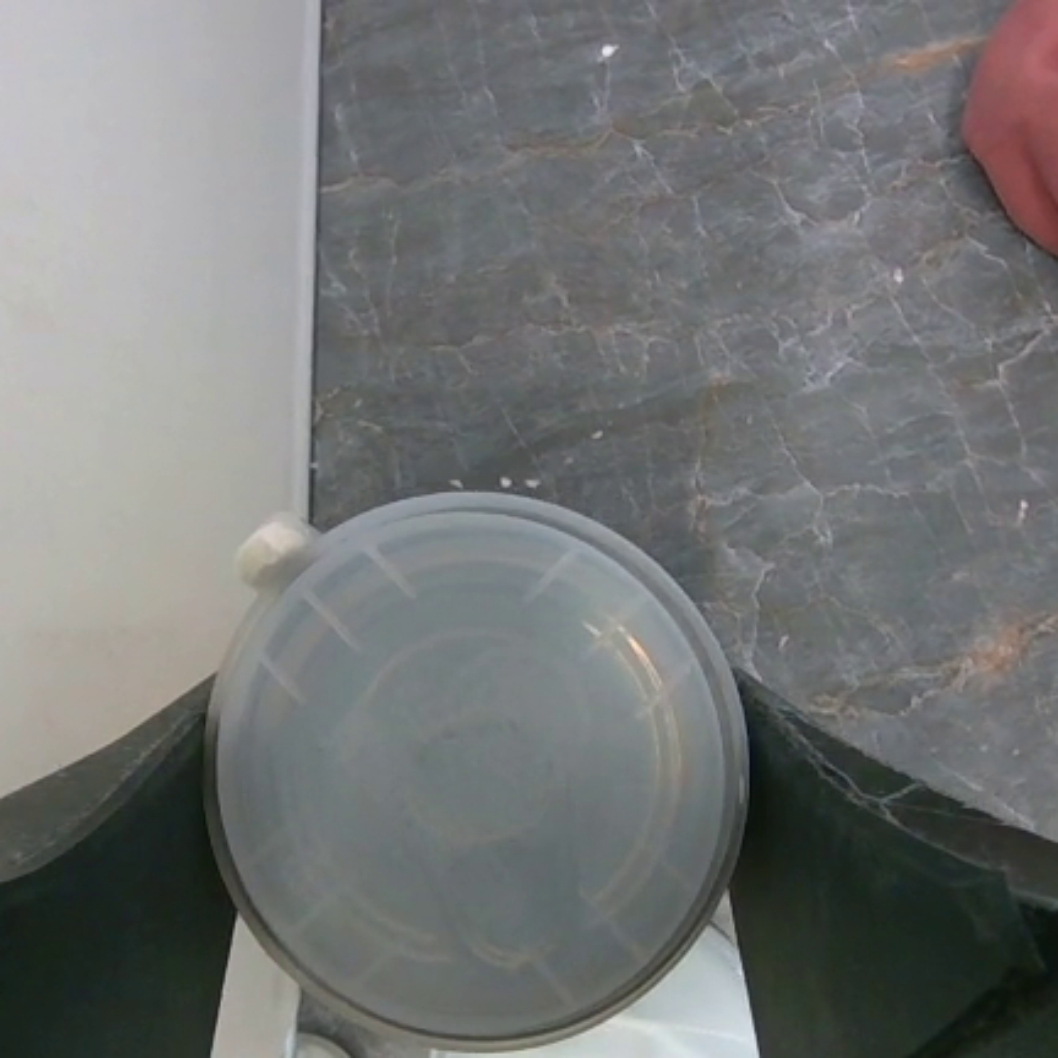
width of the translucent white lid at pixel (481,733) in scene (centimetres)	6.3
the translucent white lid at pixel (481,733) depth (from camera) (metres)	0.112
